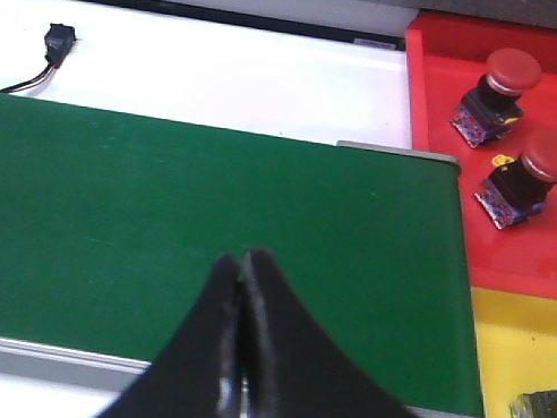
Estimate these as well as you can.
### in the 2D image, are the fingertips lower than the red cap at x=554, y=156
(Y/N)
Y

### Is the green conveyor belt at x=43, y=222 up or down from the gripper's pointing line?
down

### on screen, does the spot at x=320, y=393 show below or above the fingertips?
below

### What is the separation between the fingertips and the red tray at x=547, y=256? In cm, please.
approx. 35.0 cm

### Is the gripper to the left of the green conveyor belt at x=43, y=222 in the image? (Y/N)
N

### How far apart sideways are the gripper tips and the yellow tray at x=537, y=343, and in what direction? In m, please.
0.184 m to the right

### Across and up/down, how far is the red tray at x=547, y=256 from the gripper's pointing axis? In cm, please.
21.0 cm to the right and 13.9 cm down

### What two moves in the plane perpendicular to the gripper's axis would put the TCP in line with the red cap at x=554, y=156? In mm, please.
191 mm to the right and 58 mm down

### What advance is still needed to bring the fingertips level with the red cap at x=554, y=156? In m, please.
approx. 0.227 m

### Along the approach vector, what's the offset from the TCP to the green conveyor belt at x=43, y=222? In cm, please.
approx. 17.5 cm

